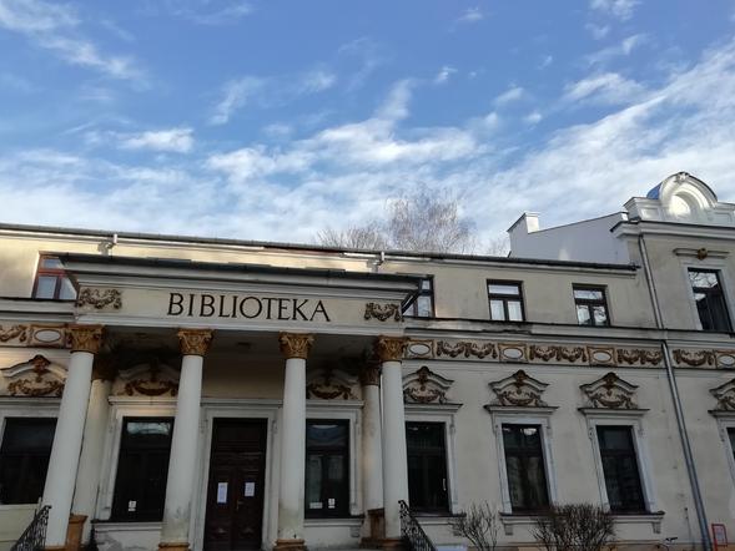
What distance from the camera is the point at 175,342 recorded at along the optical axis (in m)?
14.0

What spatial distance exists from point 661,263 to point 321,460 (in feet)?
40.2

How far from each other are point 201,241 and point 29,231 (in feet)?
14.5

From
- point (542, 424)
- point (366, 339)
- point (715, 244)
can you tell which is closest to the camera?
point (366, 339)

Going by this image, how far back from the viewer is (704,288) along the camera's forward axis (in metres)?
19.6

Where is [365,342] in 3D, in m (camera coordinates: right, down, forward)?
(-0.06, 1.58, 14.36)

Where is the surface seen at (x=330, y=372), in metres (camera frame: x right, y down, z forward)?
(-0.99, 2.54, 15.94)

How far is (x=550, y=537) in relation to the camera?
1273cm

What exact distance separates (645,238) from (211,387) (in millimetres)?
14046

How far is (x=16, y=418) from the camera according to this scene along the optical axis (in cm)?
1412

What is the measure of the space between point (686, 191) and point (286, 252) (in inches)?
542

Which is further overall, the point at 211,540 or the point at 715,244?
the point at 715,244

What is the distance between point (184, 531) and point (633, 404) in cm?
1238

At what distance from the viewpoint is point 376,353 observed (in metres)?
14.1

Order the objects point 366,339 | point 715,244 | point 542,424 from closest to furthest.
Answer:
point 366,339, point 542,424, point 715,244

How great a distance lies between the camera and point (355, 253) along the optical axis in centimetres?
1750

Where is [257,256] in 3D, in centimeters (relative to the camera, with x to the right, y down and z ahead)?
(-307, -54, 1692)

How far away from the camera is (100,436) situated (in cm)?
1424

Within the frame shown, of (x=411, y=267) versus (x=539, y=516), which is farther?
(x=411, y=267)

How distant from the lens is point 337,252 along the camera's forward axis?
57.2 feet

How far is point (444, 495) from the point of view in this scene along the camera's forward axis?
613 inches

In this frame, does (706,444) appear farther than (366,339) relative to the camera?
Yes

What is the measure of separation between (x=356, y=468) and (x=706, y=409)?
10.3 m
